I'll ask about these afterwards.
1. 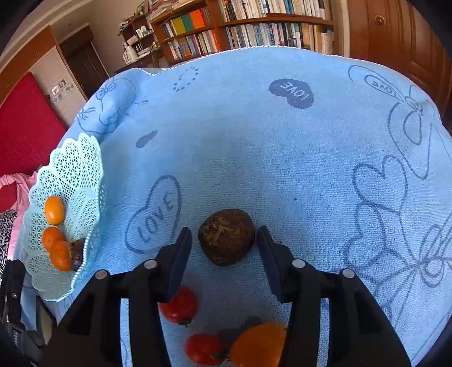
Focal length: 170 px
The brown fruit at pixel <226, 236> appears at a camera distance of 11.0 cm.
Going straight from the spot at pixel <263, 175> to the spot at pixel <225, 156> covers 4.5 cm.
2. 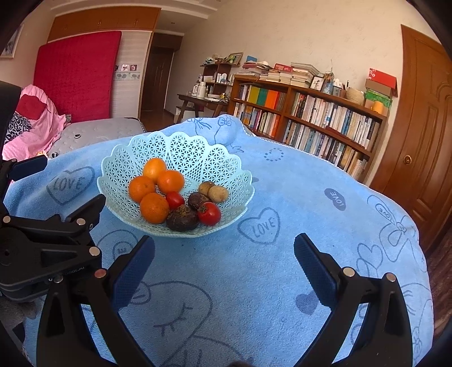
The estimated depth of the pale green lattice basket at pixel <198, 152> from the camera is 31.5 cm.
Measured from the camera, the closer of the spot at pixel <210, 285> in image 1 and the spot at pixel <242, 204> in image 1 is the spot at pixel <210, 285> in image 1.
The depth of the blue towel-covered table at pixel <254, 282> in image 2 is 17.0 cm.
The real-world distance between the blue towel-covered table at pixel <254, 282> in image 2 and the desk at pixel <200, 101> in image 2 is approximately 221.7 cm.
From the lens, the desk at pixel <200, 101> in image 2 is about 201.8 cm away.
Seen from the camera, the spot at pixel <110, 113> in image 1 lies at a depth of 24.9 cm.
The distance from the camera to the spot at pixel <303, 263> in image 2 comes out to 9.3 cm.
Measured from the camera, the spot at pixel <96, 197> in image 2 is 12.1 cm away.
